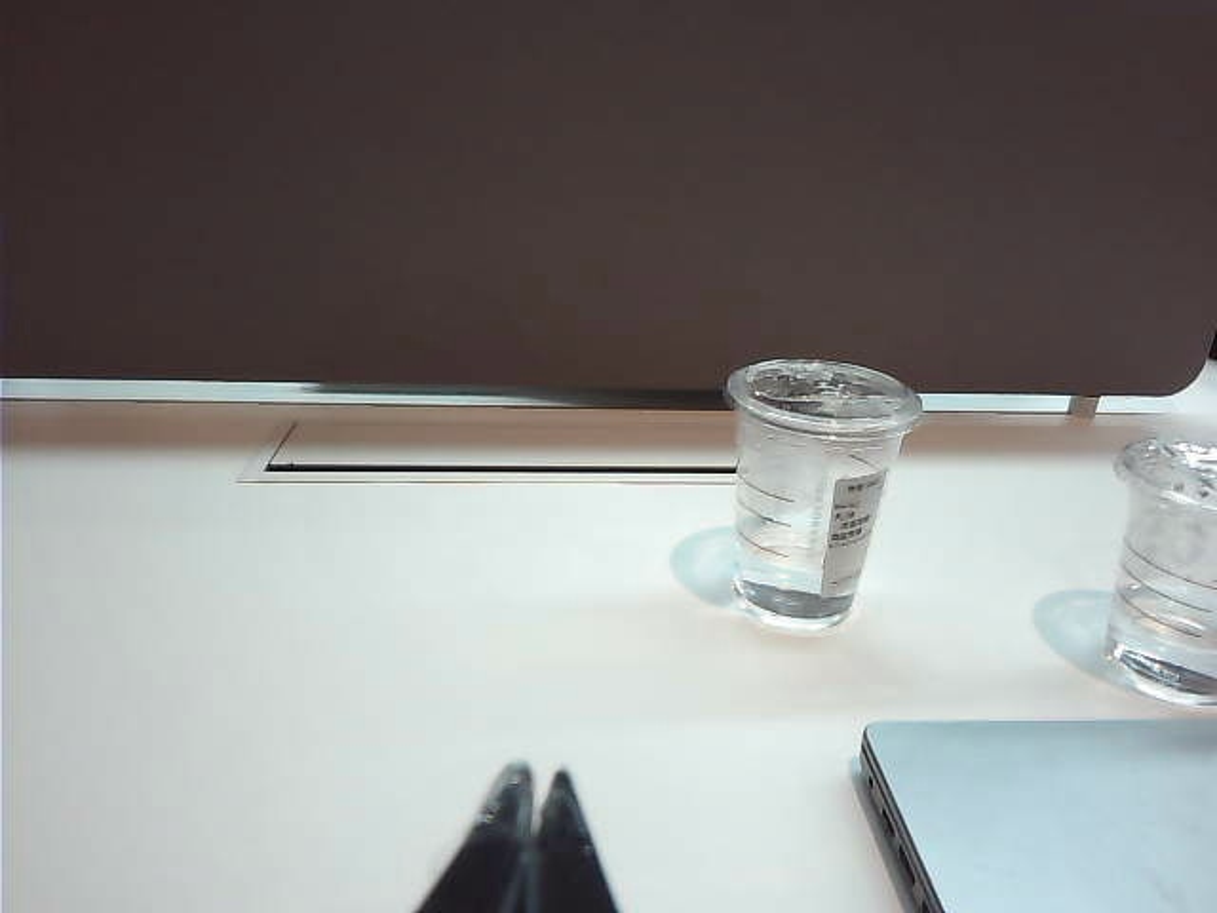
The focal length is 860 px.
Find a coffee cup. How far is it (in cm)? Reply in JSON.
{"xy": [1170, 573], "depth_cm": 39.7}
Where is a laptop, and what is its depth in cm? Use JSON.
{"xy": [1056, 809], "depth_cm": 32.2}
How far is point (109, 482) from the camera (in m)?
0.584
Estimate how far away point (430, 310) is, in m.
0.703
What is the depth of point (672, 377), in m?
0.750
